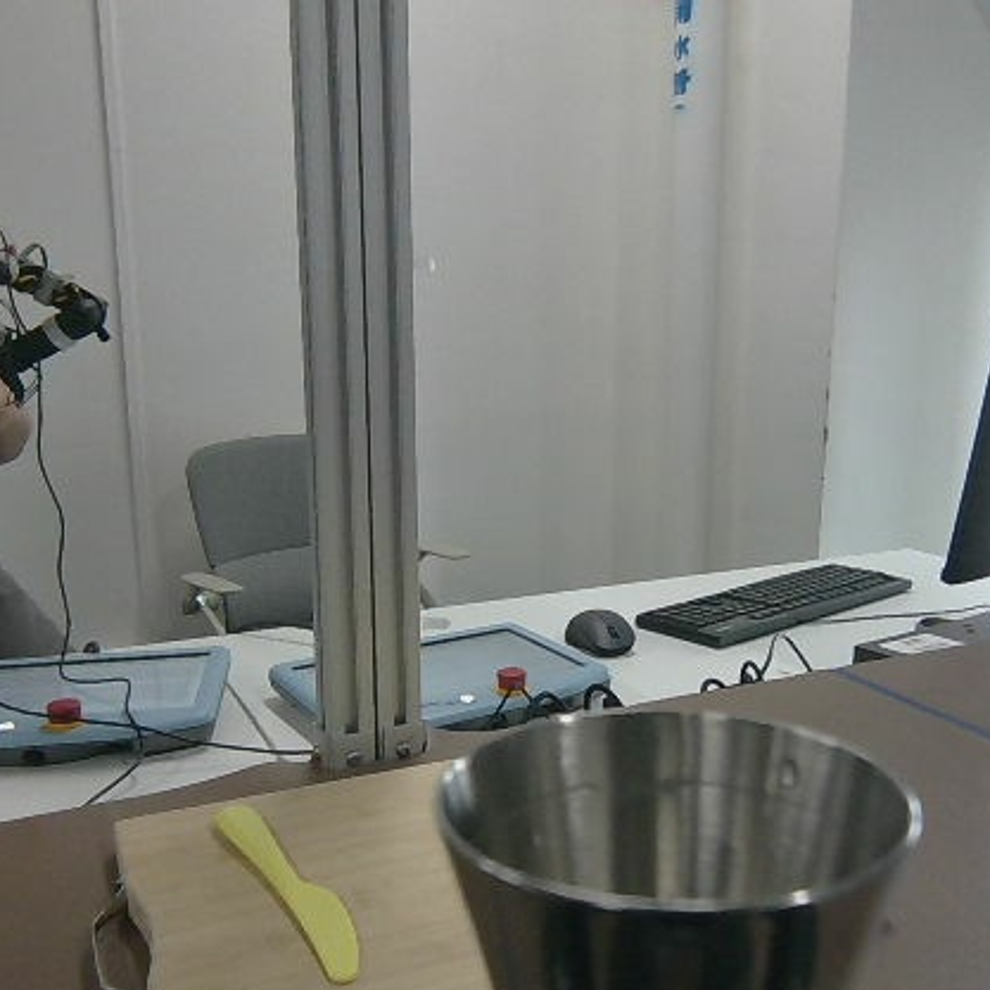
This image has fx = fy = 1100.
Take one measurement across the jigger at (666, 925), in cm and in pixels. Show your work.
True span ≈ 4.5 cm
Endpoints: (476, 925), (872, 925)
Apparent span = 872 - 476 = 396 px
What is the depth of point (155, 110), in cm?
229.6
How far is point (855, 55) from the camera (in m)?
2.300
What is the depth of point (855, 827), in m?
0.149
